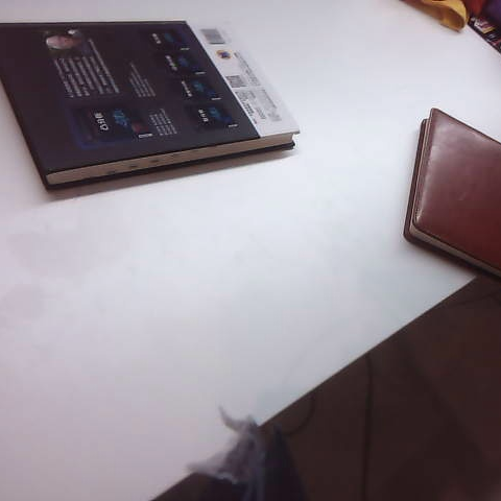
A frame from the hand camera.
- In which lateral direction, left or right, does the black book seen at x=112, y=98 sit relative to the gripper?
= left
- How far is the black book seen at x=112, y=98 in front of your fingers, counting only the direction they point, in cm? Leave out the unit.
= 36.8
